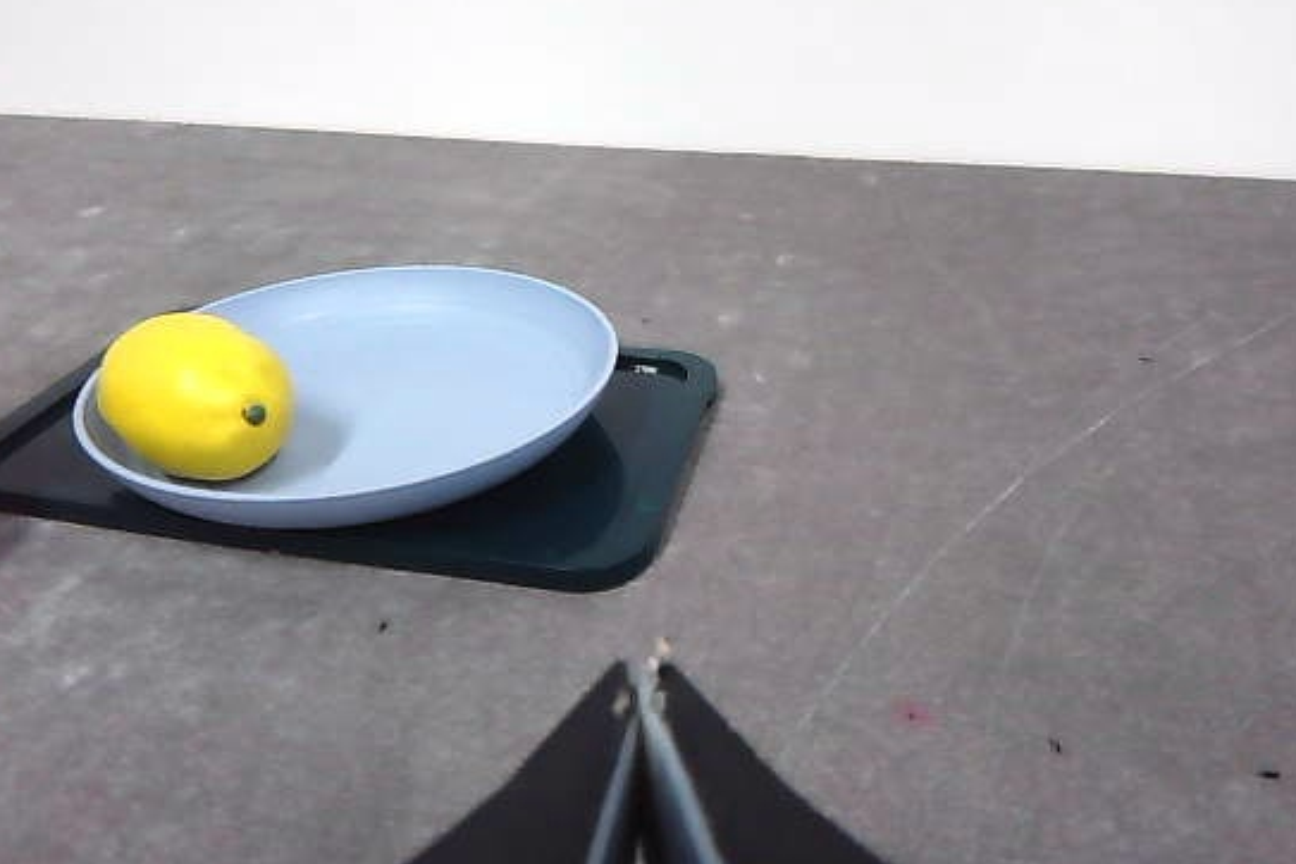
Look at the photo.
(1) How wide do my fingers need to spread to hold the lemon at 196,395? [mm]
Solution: About 66 mm
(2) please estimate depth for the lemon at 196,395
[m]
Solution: About 0.353 m
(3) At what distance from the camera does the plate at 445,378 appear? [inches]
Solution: About 17.7 in
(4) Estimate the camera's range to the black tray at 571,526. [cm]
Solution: About 36.6 cm
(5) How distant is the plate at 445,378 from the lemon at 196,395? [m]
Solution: About 0.117 m
